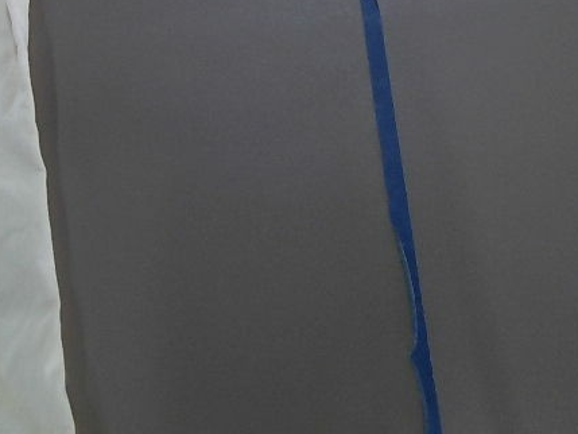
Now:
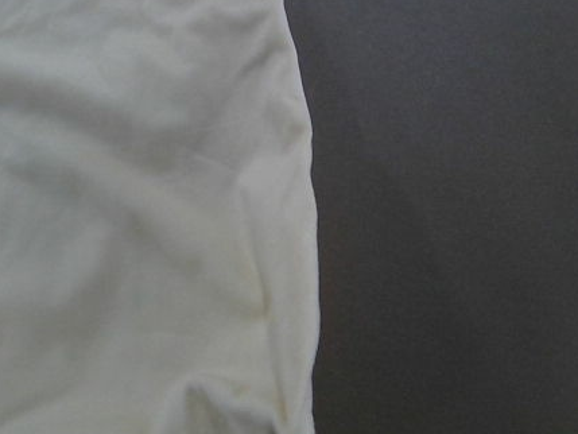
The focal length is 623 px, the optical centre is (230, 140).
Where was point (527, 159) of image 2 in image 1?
[193, 318]
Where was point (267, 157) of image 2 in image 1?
[14, 303]
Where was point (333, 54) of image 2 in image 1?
[76, 223]
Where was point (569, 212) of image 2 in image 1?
[212, 359]
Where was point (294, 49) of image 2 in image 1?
[48, 223]
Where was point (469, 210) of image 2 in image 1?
[147, 353]
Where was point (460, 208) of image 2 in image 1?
[142, 351]
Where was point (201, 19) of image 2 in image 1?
out of view
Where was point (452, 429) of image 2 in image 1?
out of view
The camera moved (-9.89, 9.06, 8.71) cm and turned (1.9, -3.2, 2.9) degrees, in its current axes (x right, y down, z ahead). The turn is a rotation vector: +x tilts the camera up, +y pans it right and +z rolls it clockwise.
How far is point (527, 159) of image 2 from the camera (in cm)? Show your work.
Same point in image 1: (193, 318)
Lens distortion: small
Corrected for the turn = (193, 318) rotated by (-1.9, 3.2, -2.9) degrees = (237, 341)
Disparity in x = 237 - 527 = -290 px
Pixels from centre = 237 - 230 = 7 px
Depth = (focal length * move right - pixels from centre * move ahead) / disparity = (623 * (-9.89) - 7 * 8.71) / (-290) = (-6161.47 - 60.97) / (-290) = -6222.44 / (-290) = 21.5 cm
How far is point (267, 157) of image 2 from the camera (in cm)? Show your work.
Same point in image 1: (14, 303)
Lens distortion: small
Corrected for the turn = (14, 303) rotated by (-1.9, 3.2, -2.9) degrees = (59, 332)
Disparity in x = 59 - 267 = -208 px
Pixels from centre = 59 - 230 = -171 px
Depth = (focal length * move right - pixels from centre * move ahead) / disparity = (623 * (-9.89) - (-171) * 8.71) / (-208) = (-6161.47 - (-1489.41)) / (-208) = -4672.06 / (-208) = 22.5 cm
